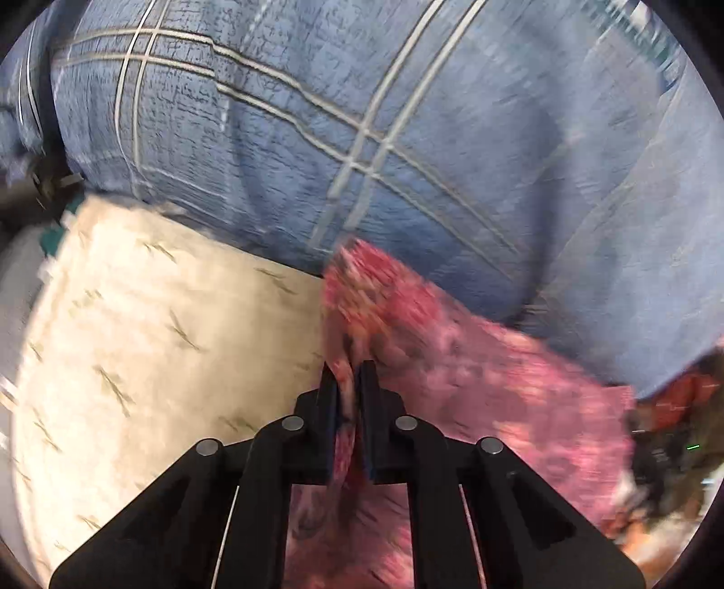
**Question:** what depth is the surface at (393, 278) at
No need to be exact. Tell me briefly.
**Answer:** About 13 centimeters from the camera.

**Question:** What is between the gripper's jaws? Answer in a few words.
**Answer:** A fold of pink patterned cloth

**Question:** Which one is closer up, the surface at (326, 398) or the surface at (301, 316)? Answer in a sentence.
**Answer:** The nearer one is the surface at (326, 398).

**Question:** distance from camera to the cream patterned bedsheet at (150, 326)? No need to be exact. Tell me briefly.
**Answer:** Around 10 centimeters.

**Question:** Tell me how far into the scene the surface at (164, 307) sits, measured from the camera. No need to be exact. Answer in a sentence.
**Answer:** I'd estimate 11 centimeters.

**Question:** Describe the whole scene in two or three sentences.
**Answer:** A black two-jaw gripper reaches in from the bottom of the view toward several pieces of fabric. A pink, flower-like patterned cloth lies around the jaws, next to a cream cloth with small sprig-like marks. Blue denim with pale stitching fills the upper part of the view.

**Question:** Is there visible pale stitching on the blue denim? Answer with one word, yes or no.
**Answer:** Yes

